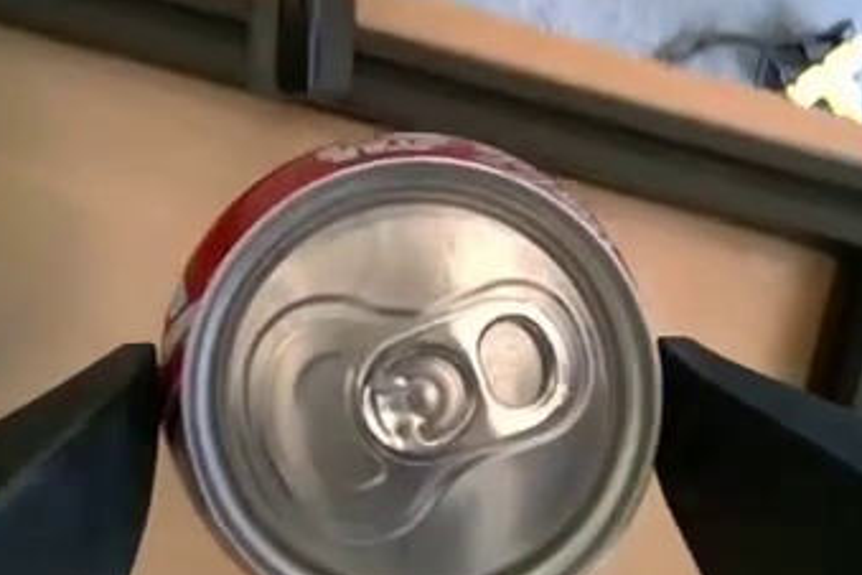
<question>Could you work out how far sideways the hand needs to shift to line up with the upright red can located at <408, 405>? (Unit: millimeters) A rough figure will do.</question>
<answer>Left 2 mm</answer>
